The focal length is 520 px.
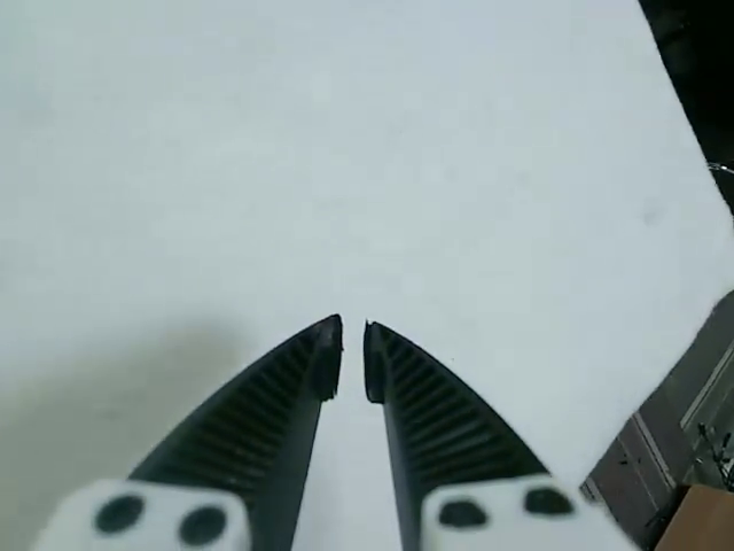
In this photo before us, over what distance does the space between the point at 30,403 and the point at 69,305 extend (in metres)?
0.027

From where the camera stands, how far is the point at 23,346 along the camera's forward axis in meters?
0.140

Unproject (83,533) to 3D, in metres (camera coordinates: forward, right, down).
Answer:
(0.072, -0.038, 0.036)

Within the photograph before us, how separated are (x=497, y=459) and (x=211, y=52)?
0.487 ft

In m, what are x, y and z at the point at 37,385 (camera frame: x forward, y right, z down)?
(0.141, -0.087, 0.031)

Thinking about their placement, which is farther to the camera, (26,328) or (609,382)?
(609,382)

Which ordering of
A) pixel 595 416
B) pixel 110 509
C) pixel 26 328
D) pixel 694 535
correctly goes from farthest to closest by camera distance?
pixel 694 535, pixel 595 416, pixel 26 328, pixel 110 509

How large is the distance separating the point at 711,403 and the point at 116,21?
6.141ft

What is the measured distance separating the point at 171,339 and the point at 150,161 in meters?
0.054

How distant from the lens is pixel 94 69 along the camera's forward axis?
15.1 cm

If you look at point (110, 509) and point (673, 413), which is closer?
point (110, 509)

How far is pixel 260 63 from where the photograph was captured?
0.178 m

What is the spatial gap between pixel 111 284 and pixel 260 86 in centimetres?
8.1

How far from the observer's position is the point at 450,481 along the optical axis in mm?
85

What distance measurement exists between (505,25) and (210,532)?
0.251 m

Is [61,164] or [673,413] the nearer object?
[61,164]

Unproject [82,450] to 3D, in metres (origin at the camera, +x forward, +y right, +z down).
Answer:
(0.145, -0.078, 0.051)

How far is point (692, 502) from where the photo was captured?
4.783ft

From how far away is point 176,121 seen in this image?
16.2cm

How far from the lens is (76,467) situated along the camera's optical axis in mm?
144

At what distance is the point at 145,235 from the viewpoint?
157mm

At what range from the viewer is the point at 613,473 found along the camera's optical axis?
1.340m

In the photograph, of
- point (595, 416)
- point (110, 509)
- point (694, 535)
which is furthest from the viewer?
point (694, 535)
